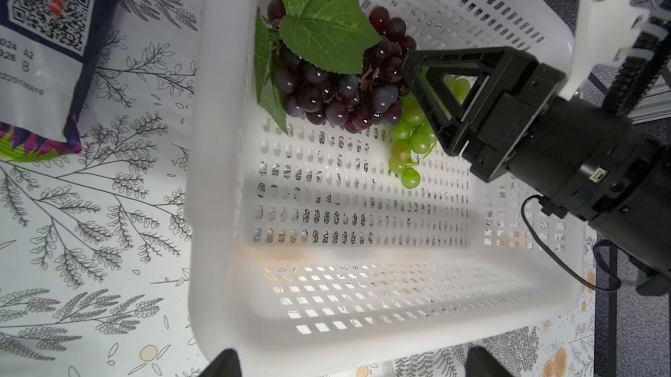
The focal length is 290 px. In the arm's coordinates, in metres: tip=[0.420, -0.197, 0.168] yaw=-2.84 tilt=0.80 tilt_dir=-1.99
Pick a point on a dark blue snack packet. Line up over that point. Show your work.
Dark blue snack packet: pixel (18, 26)
Where the gripper would land: (272, 309)
Error right in the picture ≈ -0.112 m
Error up in the picture ≈ 0.129 m
Picture right, in the arm's axes = (cos(yaw), sin(yaw)) = (cos(-2.84), sin(-2.84)) = (-0.955, -0.297)
Picture up, in the arm's axes = (-sin(yaw), cos(yaw)) = (0.297, -0.955)
Move = error right * picture right + error up * picture up = -0.112 * (-0.955, -0.297) + 0.129 * (0.297, -0.955) = (0.145, -0.090) m
Goal = tip + move = (0.420, -0.197) + (0.145, -0.090) = (0.565, -0.287) m
Length of the move = sqrt(0.145^2 + (-0.090)^2) = 0.171 m
Lined up before the move (within 0.02 m)? 0.171 >= 0.02, so no
